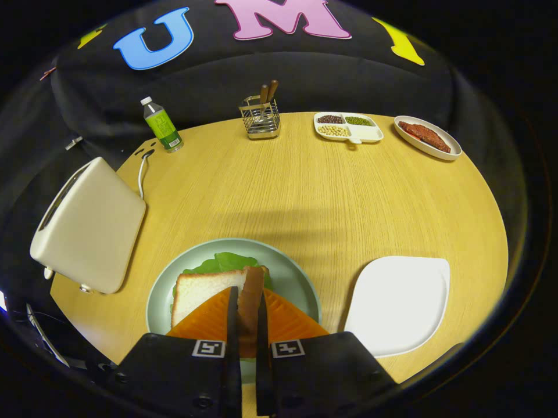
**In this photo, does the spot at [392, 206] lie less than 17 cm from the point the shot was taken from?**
Nope

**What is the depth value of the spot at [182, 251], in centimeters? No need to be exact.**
24 cm

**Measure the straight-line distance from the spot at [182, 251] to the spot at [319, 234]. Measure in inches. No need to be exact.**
7 in

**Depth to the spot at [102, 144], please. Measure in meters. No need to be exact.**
0.57 m

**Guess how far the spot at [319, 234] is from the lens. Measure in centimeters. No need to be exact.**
23 cm

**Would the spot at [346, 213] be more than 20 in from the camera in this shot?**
Nope

